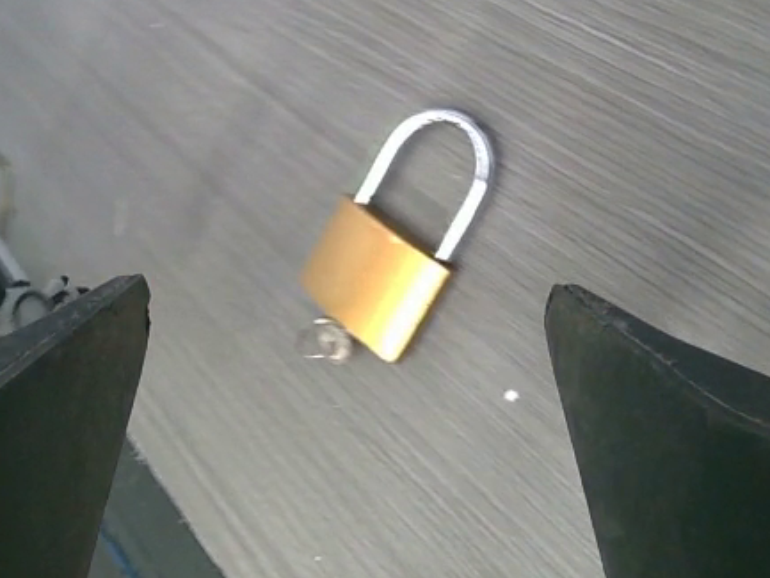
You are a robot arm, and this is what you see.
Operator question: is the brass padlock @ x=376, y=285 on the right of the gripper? yes
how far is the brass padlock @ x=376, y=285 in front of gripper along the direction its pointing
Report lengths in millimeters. Along the tool axis, the brass padlock @ x=376, y=285 sits beyond the tool tip by 92 millimeters.
